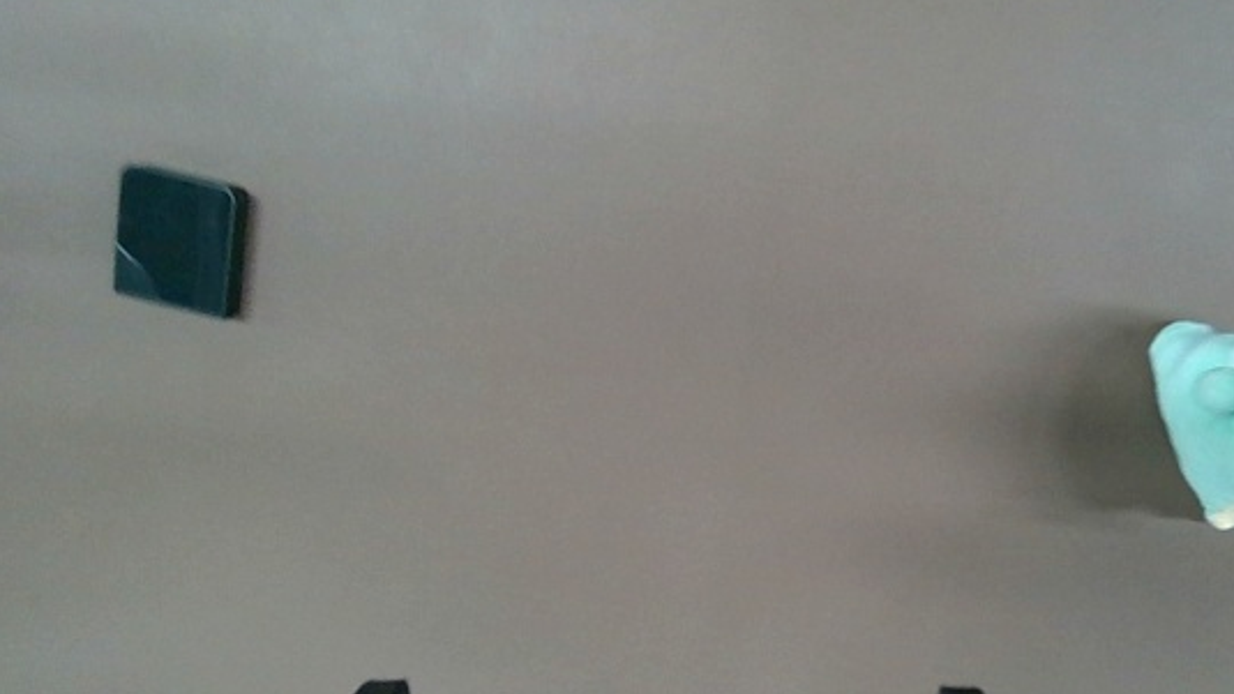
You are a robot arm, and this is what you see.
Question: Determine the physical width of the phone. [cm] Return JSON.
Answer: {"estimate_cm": 7.8}

